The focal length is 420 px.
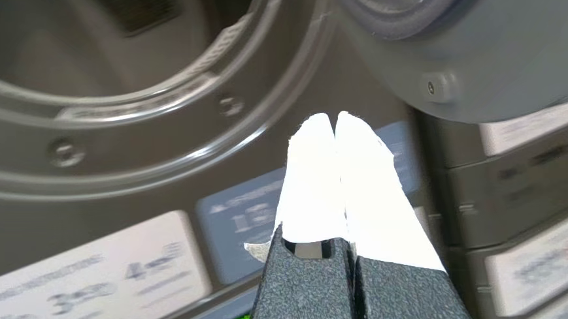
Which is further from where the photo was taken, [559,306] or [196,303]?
[559,306]

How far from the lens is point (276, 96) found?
0.492 metres

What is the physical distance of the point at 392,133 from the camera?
0.543m

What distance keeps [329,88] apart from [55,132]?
288mm

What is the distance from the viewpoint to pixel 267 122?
0.474 m

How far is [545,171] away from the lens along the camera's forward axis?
2.056ft

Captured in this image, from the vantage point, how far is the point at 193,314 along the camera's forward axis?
0.430 m

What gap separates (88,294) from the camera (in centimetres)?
39.2

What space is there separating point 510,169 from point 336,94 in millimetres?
295

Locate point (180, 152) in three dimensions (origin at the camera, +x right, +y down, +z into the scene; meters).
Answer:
(-0.105, -0.008, 0.447)

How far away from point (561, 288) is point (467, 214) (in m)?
0.211

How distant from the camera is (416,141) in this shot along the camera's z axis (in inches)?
22.17

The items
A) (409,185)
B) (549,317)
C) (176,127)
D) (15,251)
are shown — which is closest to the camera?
(15,251)

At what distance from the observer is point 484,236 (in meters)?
0.621

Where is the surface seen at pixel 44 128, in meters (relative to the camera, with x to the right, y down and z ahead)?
(-0.221, -0.029, 0.404)

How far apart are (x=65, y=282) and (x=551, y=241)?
0.649 metres

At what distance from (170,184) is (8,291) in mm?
156

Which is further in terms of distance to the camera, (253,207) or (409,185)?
(409,185)

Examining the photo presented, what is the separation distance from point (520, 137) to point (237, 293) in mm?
451

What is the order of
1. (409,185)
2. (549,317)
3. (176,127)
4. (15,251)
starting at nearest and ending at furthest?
(15,251) < (176,127) < (409,185) < (549,317)

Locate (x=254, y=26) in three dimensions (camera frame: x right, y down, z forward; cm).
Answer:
(-3.3, -15.4, 49.5)

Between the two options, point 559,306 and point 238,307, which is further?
point 559,306

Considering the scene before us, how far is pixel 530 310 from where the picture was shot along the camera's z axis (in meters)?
0.641
